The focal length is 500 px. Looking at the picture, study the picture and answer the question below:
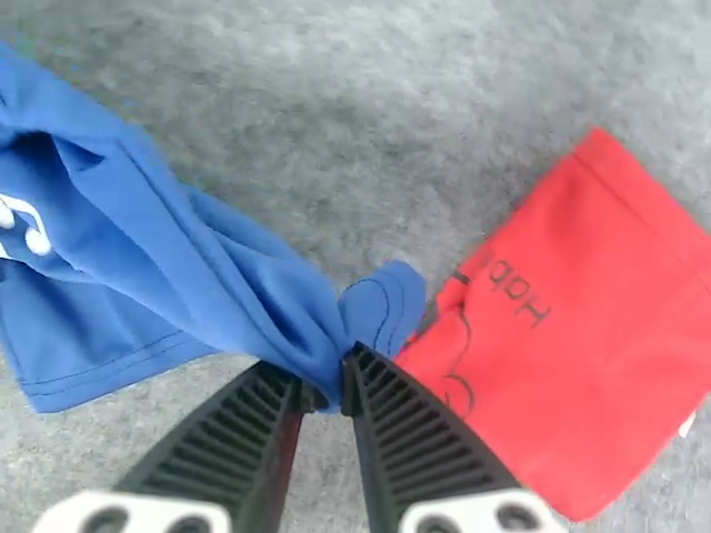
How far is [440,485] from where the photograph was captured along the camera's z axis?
0.083m

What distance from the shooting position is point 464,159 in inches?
10.63

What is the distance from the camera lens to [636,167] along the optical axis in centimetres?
25.0

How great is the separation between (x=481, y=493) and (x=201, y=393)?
0.218 metres

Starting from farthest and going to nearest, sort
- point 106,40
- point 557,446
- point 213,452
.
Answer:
point 557,446 > point 106,40 > point 213,452

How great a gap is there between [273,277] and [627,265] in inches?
8.25

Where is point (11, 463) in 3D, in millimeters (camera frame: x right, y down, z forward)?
(-184, 102, 259)

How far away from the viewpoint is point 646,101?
280mm

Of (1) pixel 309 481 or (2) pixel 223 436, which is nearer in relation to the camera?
(2) pixel 223 436

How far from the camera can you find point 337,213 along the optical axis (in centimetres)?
26.5

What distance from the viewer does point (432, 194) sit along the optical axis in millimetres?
270

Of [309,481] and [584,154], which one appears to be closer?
[584,154]

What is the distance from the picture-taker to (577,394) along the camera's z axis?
274 millimetres

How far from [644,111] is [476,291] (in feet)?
0.465

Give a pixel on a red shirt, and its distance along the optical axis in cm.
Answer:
(579, 343), 27.3 cm

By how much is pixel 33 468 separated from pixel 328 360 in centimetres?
22.7

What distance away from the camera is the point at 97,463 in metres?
0.265

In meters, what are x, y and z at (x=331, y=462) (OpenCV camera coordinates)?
(-0.019, 0.110, 0.283)
